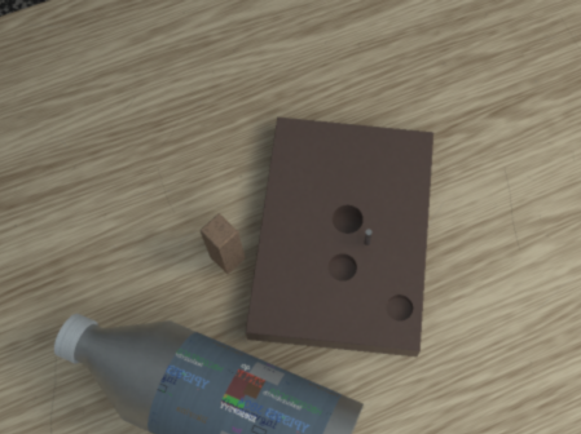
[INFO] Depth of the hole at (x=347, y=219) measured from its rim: 1.3 cm
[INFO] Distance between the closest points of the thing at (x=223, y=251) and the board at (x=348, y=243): 1.0 cm
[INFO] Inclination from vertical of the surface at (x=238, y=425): 70 degrees
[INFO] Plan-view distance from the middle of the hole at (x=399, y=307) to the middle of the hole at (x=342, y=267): 4.9 cm
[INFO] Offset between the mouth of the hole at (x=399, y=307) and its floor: 0.7 cm
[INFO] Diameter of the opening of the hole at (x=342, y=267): 2.1 cm
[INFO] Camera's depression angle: 67 degrees
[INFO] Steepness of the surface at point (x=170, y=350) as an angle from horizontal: 22 degrees
